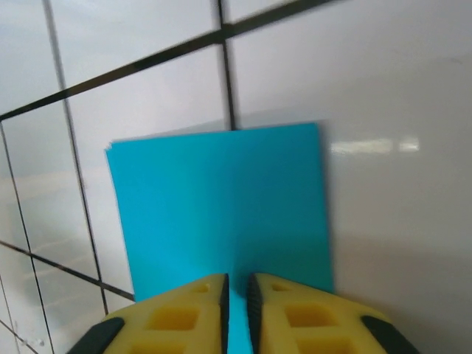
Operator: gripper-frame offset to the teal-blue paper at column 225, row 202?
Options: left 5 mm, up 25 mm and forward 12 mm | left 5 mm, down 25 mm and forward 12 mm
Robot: left 5 mm, up 25 mm and forward 12 mm
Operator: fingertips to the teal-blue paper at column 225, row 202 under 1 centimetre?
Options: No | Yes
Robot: No
